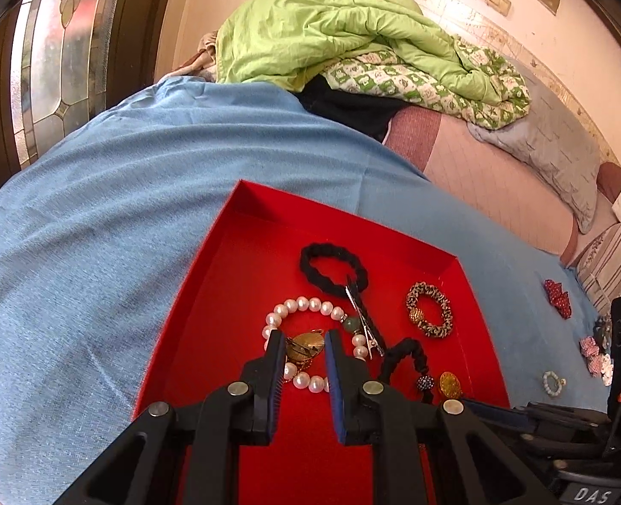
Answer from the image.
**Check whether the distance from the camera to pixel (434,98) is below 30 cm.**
no

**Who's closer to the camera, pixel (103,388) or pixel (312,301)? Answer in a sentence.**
Checking pixel (103,388) against pixel (312,301), the one with less depth is pixel (103,388).

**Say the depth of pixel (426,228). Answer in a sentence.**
From where the picture was taken, pixel (426,228) is about 35.7 cm away.

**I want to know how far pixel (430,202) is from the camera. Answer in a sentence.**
The camera is separated from pixel (430,202) by 44.7 cm.

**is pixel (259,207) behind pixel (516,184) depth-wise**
no

